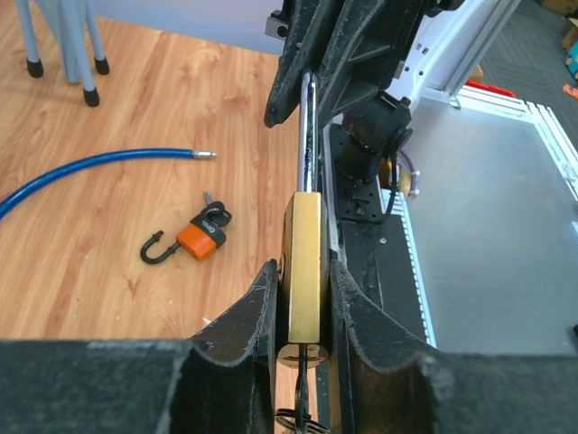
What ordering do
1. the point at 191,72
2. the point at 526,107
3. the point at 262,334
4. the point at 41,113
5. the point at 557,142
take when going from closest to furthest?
1. the point at 262,334
2. the point at 41,113
3. the point at 191,72
4. the point at 557,142
5. the point at 526,107

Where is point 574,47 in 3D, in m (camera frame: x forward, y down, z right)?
(3.224, -1.465, 2.471)

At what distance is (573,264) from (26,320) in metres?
0.757

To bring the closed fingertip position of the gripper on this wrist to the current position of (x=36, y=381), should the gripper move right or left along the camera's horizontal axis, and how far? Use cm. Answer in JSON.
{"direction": "left", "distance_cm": 2.8}

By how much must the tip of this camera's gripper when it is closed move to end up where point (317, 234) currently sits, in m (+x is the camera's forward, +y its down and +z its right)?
(-0.035, -0.014, 0.002)

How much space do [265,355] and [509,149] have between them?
84.6cm

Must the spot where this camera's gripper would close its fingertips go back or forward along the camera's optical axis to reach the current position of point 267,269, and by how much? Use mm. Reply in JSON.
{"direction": "back", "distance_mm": 22}

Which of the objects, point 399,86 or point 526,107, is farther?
point 526,107

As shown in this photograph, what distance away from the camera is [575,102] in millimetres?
2912

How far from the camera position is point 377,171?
633mm

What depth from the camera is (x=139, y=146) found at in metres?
0.552

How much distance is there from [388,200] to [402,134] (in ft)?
0.389

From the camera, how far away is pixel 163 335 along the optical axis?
40.9 cm

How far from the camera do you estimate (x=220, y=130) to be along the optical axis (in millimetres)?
605

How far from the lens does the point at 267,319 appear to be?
89mm

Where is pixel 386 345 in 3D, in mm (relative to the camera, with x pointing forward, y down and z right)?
(72, 24, 18)

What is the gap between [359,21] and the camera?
156 millimetres

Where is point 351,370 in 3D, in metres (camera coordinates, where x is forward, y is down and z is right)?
(0.064, 0.026, 0.011)

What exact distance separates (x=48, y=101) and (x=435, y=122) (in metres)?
0.657

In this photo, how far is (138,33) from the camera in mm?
701

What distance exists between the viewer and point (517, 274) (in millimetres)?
571

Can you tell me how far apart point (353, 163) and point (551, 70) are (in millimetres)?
3524

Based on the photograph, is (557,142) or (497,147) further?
(557,142)

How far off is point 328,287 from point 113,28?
74.4cm

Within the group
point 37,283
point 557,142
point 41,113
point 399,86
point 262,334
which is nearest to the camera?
point 262,334

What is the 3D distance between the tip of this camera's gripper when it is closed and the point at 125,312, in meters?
0.329

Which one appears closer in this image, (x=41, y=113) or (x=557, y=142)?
(x=41, y=113)
